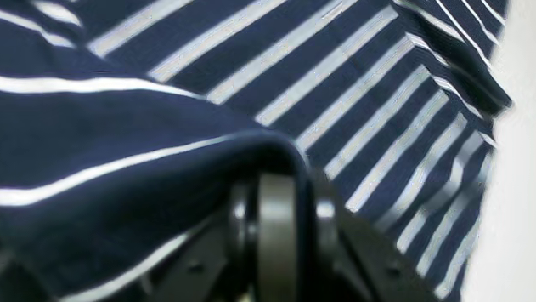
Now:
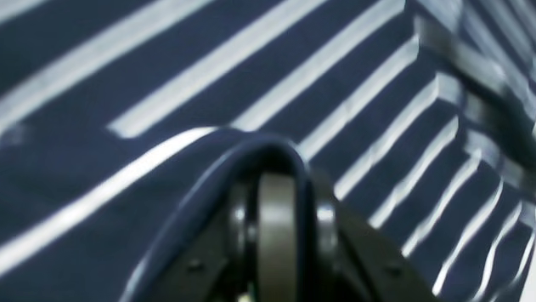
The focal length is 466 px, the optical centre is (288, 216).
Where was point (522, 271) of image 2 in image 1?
[484, 178]
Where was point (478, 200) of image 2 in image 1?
[447, 122]
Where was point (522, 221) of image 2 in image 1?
[486, 141]
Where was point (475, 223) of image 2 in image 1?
[446, 140]
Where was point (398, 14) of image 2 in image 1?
out of view
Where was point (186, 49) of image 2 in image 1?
[236, 0]
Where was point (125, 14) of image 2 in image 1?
out of view
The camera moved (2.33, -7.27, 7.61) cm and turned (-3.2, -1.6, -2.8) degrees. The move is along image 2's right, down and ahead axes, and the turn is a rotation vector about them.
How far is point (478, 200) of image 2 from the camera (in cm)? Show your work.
Match in image 1: (447, 122)
Lens distortion: small
Corrected for the turn = (447, 122) rotated by (3.2, 1.6, 2.8) degrees = (469, 102)
Shift in y = 102 − 200 = -98 px
Pixels from centre = 102 − 216 = -114 px
Depth = (focal length × move down − pixels from centre × move ahead) / shift = (466 × (-7.27) − (-114) × 7.61) / (-98) = (-3387.82 − (-867.54)) / (-98) = -2520.28 / (-98) = 25.7 cm
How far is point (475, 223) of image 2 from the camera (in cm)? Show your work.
Match in image 1: (446, 140)
Lens distortion: small
Corrected for the turn = (446, 140) rotated by (3.2, 1.6, 2.8) degrees = (467, 120)
Shift in y = 120 − 223 = -103 px
Pixels from centre = 120 − 216 = -96 px
Depth = (focal length × move down − pixels from centre × move ahead) / shift = (466 × (-7.27) − (-96) × 7.61) / (-103) = (-3387.82 − (-730.56)) / (-103) = -2657.26 / (-103) = 25.8 cm
